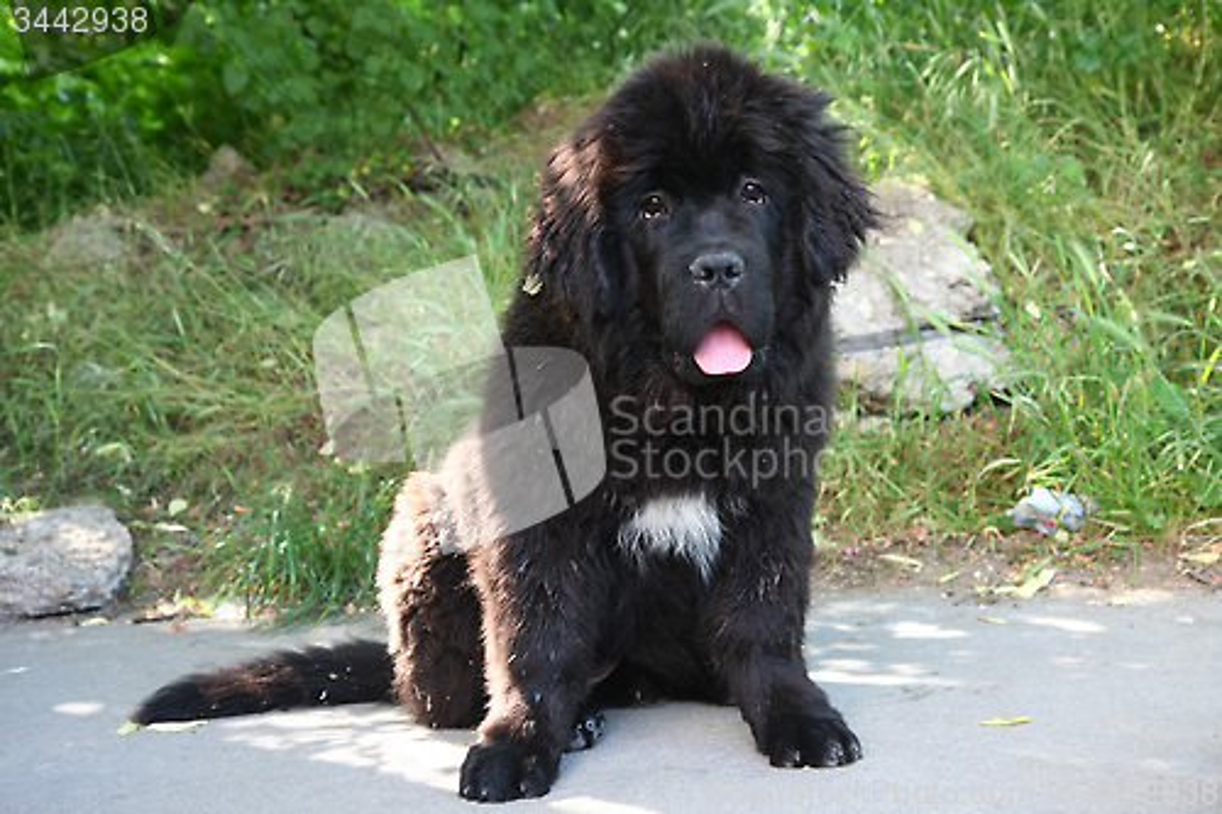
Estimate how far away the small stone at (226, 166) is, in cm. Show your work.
Edge pixels: (240, 153), (207, 193)
Physical size ≈ 23.5 cm
Size in the image = √((240 − 207)² + (193 − 153)²) = 52 px
Focal length ≈ 1310 px
Distance = focal length × physical size ÷ size in the image = 1310 × 23.5 ÷ 52 = 592.0 cm
